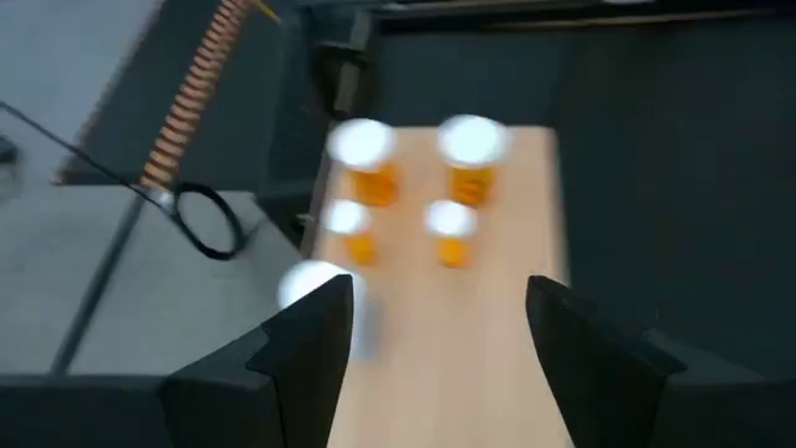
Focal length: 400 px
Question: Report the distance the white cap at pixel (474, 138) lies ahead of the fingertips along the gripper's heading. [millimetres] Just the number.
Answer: 206

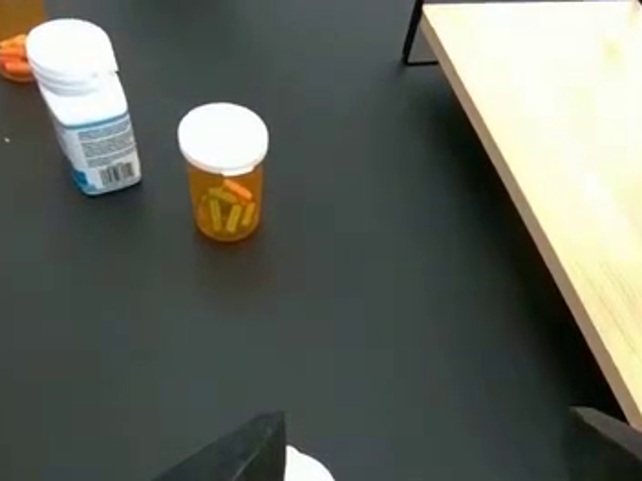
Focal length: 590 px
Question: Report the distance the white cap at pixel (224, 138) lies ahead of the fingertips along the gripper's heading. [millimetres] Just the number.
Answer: 223

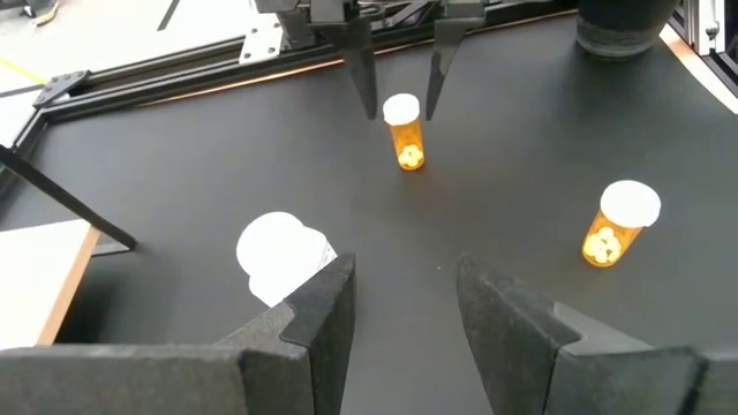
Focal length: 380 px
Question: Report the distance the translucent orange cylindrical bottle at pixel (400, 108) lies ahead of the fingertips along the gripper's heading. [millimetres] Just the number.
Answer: 187

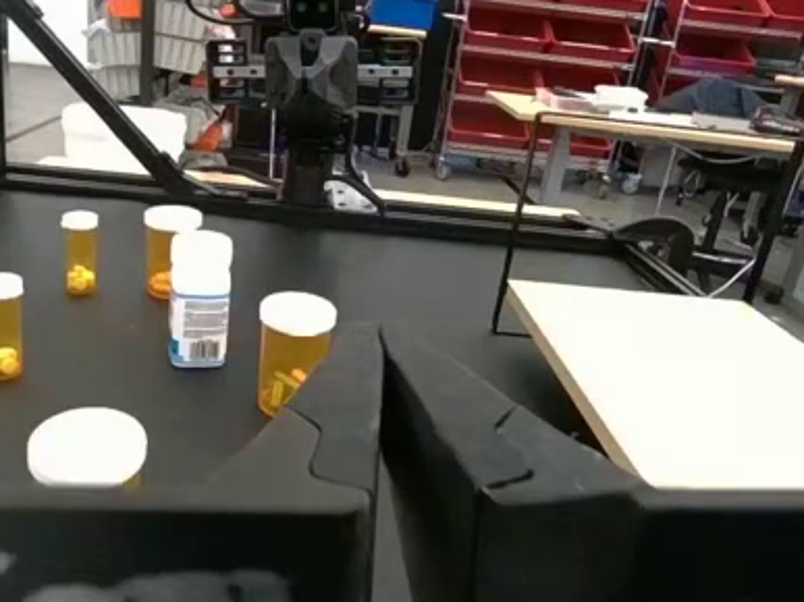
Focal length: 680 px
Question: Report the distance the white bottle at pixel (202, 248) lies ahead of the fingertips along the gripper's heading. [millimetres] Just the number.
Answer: 308

